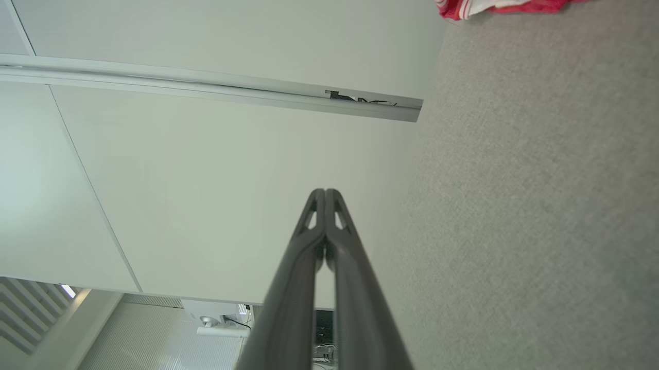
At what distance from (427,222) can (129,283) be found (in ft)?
4.68

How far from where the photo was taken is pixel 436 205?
28.2 centimetres

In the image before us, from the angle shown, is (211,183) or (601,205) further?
(211,183)

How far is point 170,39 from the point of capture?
0.58 meters

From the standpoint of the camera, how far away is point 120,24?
566 mm

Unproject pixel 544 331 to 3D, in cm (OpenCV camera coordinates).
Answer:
(13.0, 9.1, 14.5)

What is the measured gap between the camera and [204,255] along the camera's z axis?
3.399 ft

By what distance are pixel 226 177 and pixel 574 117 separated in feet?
2.69

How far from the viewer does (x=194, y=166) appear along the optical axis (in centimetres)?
79.3

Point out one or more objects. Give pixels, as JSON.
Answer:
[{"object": "garment", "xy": [488, 6]}]

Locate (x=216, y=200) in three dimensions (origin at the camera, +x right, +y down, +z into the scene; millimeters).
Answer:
(-383, 68, 869)

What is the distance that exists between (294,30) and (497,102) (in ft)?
1.68

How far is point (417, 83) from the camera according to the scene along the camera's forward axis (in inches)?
25.27

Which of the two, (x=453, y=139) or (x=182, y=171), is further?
(x=182, y=171)

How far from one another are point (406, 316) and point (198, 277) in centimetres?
107.3

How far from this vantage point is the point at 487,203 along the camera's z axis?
0.665 ft

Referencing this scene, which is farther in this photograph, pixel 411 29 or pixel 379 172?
pixel 379 172

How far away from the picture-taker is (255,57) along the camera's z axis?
1.992ft
